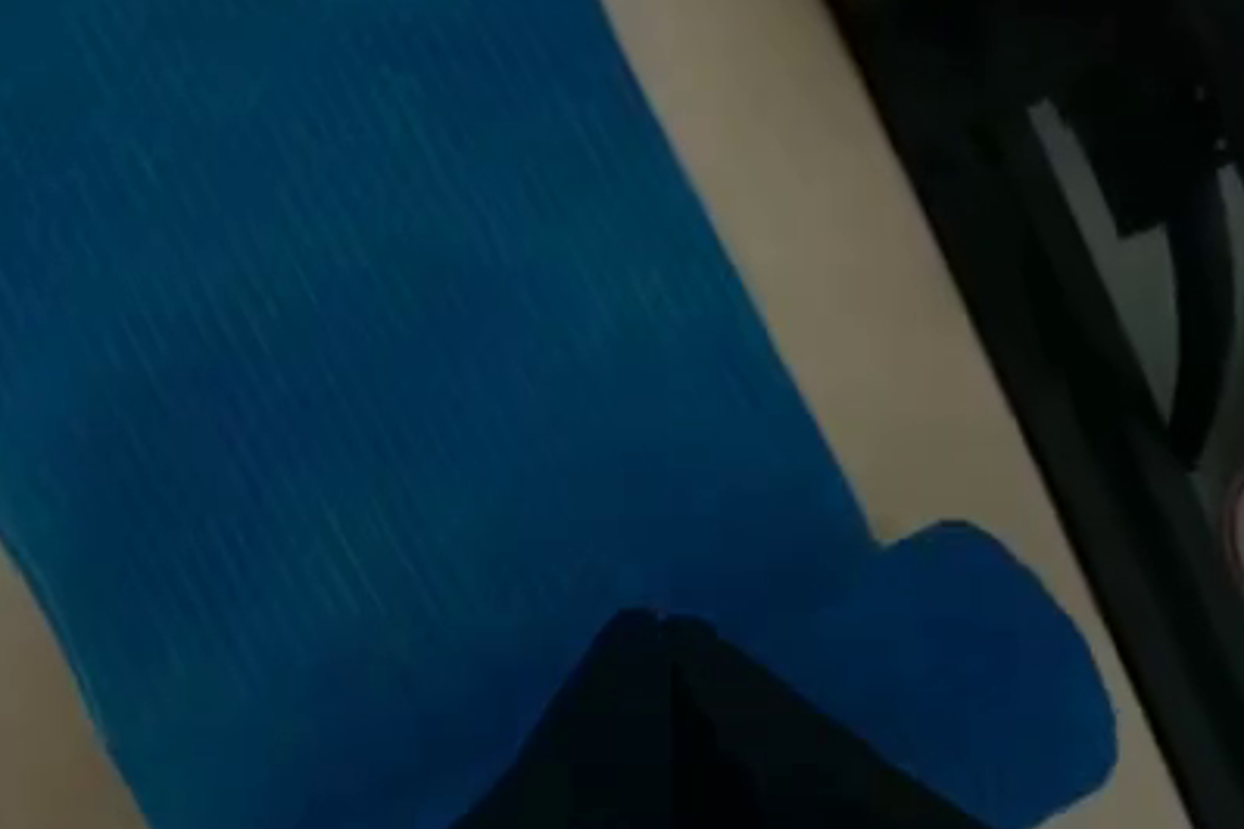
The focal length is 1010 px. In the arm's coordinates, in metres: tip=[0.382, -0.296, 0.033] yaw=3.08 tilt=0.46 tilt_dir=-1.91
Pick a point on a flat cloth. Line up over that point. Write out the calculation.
Flat cloth: pixel (503, 590)
Going straight down, the gripper lands at: (628, 648)
Offset right in the image ≈ -0.017 m
Offset up in the image ≈ 0.008 m
Image right, in the arm's axes = (cos(yaw), sin(yaw)) = (cos(3.08), sin(3.08)) = (-0.998, 0.062)
Image up, in the arm's axes = (-sin(yaw), cos(yaw)) = (-0.062, -0.998)
Move = offset right × image right + offset up × image up = -0.017 × (-0.998, 0.062) + 0.008 × (-0.062, -0.998) = (0.016, -0.009) m
Target = tip + move = (0.382, -0.296) + (0.016, -0.009) = (0.398, -0.305) m
Length of the move = √(0.016² + (-0.009)²) = 0.018 m
Lined up before the move (within 0.02 m)? 0.018 < 0.02, so yes
